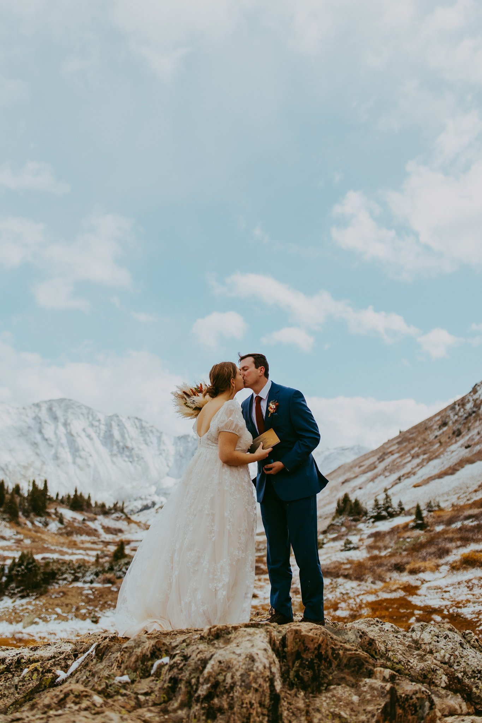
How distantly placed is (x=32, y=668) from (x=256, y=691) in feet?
8.48

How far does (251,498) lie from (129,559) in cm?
3059

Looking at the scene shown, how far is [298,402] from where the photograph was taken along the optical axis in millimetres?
5980

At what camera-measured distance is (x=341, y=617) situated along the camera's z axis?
16.8 m

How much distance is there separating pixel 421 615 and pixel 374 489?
54.6 metres

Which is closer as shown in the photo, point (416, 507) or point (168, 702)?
point (168, 702)

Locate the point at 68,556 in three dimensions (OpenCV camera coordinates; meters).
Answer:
(-15.41, 17.47, 39.06)

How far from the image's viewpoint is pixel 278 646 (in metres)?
3.79

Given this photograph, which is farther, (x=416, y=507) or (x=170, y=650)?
(x=416, y=507)

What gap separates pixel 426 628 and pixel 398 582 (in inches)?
714

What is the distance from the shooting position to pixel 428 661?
4.96m

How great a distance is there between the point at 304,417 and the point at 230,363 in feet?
4.21

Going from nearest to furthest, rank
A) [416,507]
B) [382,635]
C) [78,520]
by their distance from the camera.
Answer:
[382,635], [416,507], [78,520]

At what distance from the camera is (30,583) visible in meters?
24.7

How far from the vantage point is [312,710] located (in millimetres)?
3240

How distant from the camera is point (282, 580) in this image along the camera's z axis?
5.60m

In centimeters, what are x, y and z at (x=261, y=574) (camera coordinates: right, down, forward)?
(143, 1521, 3114)

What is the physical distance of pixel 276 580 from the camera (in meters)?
5.59

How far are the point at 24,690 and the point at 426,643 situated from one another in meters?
4.56

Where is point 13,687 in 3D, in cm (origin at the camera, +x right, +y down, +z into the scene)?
(-209, 301, 403)

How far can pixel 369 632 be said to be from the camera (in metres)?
5.75

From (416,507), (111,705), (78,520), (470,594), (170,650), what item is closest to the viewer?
(111,705)

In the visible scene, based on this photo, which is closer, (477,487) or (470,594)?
(470,594)
